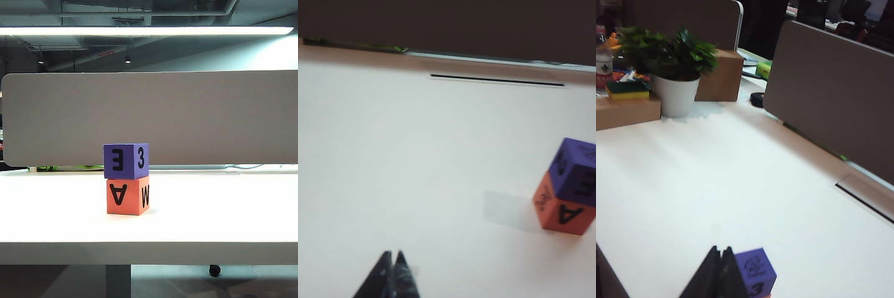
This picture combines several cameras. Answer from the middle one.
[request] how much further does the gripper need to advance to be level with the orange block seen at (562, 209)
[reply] Approximately 185mm
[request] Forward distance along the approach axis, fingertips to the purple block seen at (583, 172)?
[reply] Approximately 178mm
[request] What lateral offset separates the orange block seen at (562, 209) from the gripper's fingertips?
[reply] 167mm right
